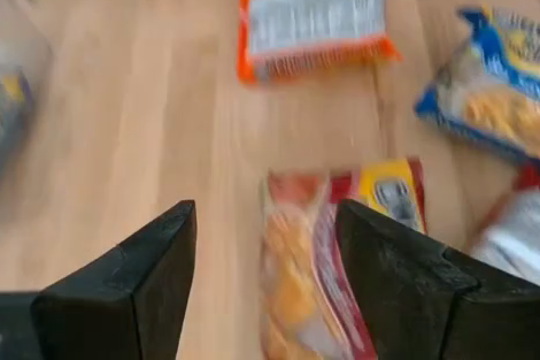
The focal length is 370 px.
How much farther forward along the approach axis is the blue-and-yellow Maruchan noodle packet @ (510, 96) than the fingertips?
roughly 155 millimetres
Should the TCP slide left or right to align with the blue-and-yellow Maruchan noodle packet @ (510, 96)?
right
